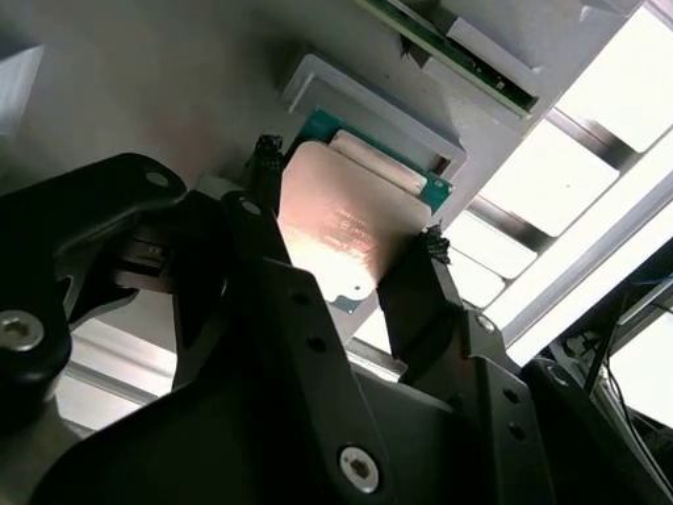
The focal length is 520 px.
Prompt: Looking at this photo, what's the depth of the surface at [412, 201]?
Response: 14.2 centimetres

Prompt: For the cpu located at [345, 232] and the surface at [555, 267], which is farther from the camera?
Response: the surface at [555, 267]

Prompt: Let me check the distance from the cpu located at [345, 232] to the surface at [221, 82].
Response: 6.0 centimetres

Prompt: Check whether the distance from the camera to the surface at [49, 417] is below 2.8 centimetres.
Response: nope

